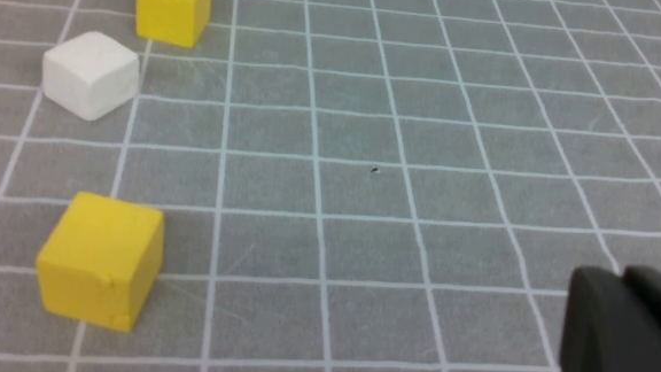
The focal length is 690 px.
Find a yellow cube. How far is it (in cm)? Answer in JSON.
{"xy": [99, 260], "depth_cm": 26.0}
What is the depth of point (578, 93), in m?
0.47
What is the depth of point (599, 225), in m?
0.38
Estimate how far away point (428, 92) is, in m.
0.44
